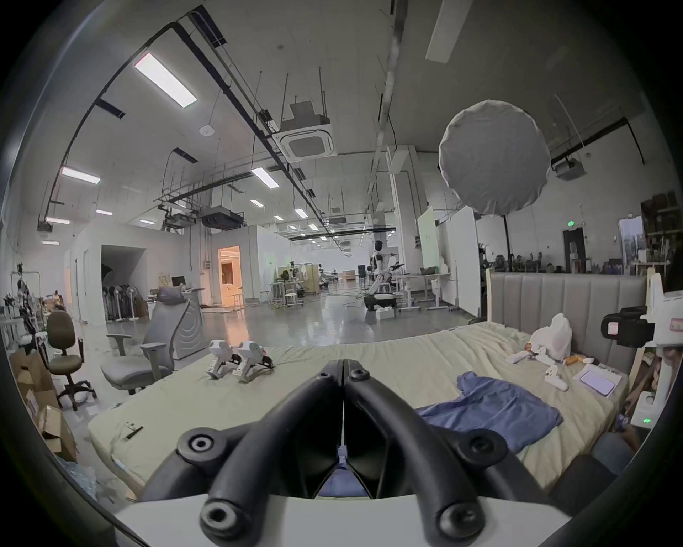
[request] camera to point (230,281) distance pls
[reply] Somewhere near 698 cm.
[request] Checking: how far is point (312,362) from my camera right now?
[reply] 99 cm from the camera.
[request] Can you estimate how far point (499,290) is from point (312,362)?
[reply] roughly 127 cm
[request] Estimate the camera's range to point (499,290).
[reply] I'd estimate 108 cm.
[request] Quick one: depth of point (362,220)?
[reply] Close to 797 cm.
